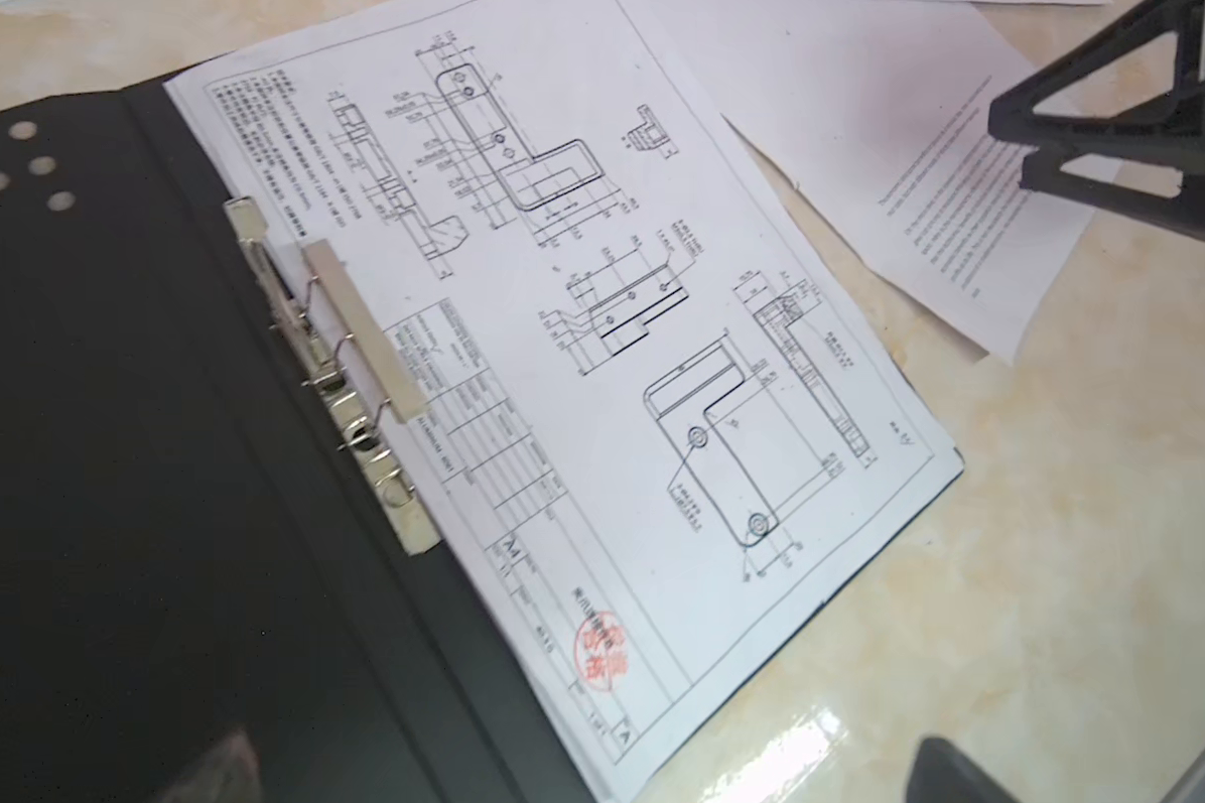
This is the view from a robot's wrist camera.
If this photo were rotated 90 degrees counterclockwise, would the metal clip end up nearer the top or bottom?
Bottom

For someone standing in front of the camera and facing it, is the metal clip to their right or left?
Right

